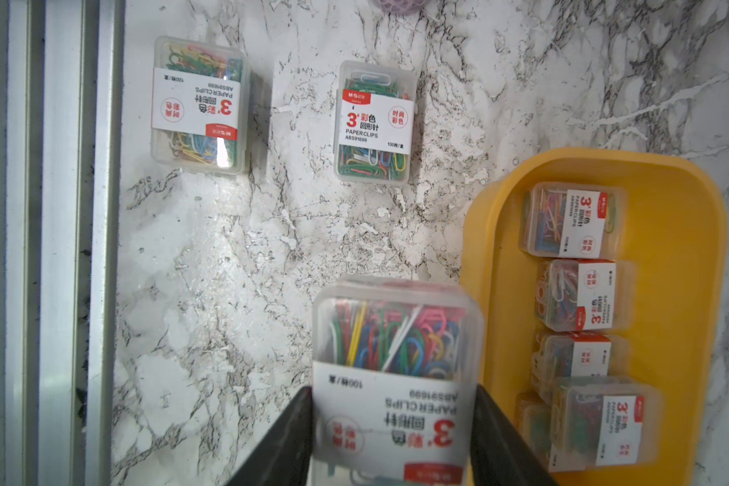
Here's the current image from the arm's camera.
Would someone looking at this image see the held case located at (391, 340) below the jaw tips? no
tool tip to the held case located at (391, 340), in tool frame 1 mm to the left / 28 mm up / 1 mm back
